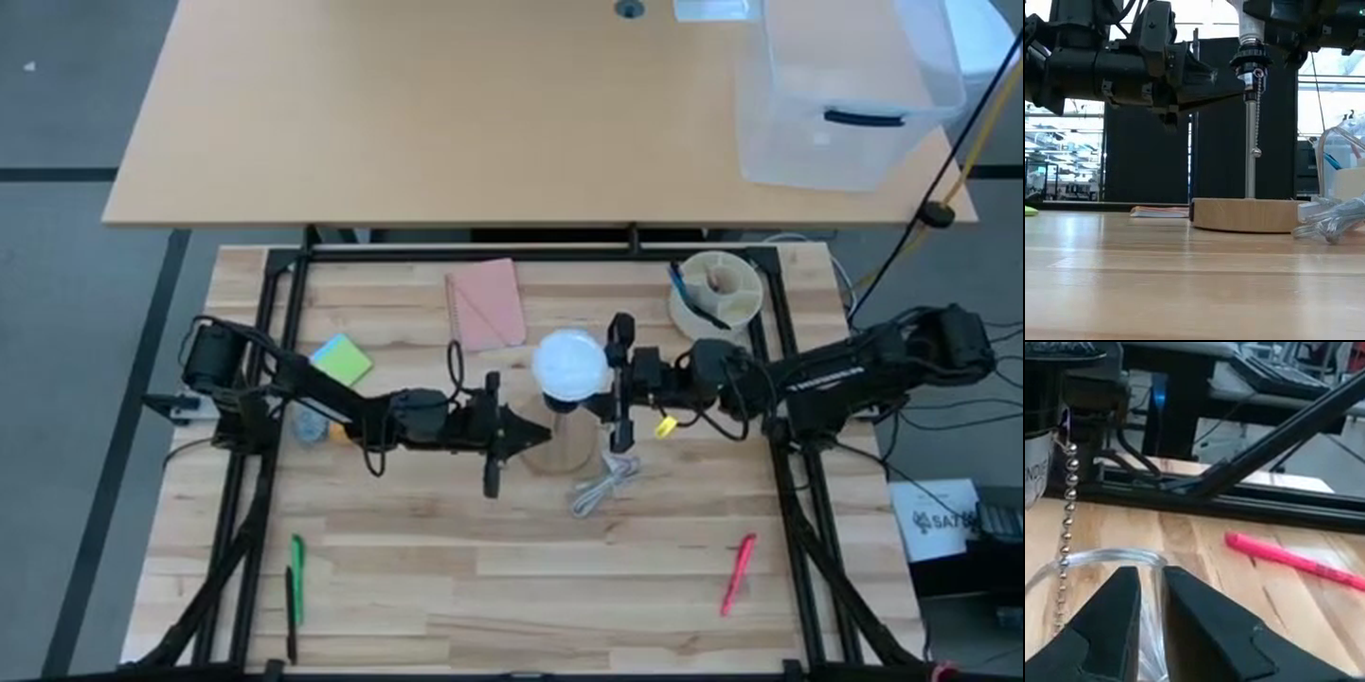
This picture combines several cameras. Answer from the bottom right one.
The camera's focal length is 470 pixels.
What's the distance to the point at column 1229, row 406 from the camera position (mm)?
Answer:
about 937 millimetres
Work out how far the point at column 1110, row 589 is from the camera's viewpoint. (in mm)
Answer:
about 90 millimetres
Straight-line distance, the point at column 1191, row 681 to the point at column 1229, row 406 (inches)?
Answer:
about 34.9 inches
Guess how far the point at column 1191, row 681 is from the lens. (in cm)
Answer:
about 8.3 centimetres
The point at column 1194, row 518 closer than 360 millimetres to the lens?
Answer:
no
